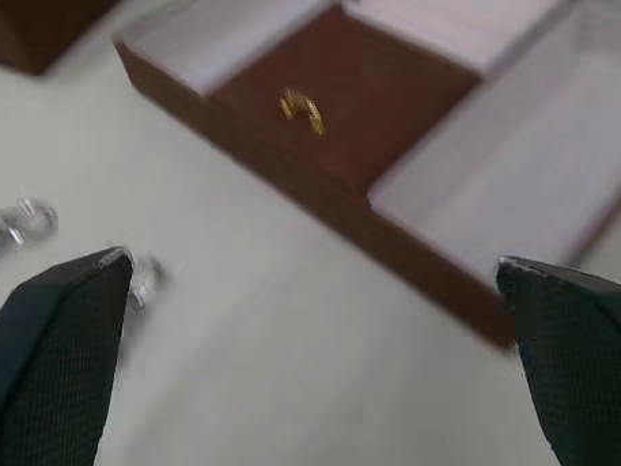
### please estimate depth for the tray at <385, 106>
Close to 193 mm.

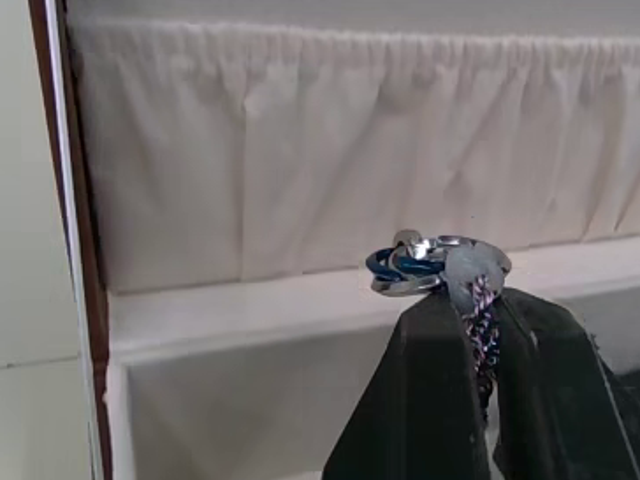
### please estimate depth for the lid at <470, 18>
Close to 155 mm.

